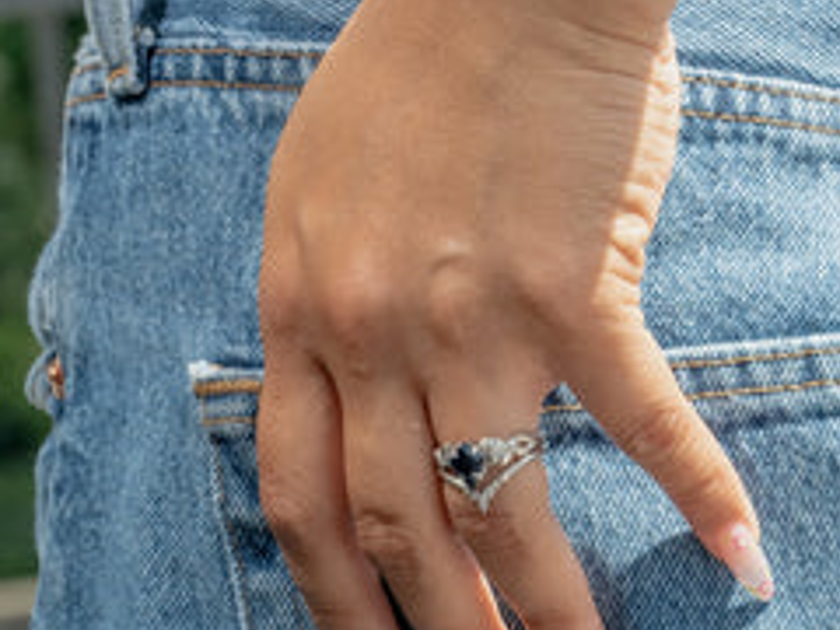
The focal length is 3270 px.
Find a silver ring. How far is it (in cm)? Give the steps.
Pixel: (484, 463)
Edges: (442, 477), (544, 446)
Size in the image = sqrt((544 - 442)^2 + (477 - 446)^2) = 107 px
Physical size: about 2.0 cm
Depth = focal length * physical size / size in the image = 3270 * 2.0 / 107 = 61.1 cm
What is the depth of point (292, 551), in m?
0.628
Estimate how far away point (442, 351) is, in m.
0.598
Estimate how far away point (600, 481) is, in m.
0.627
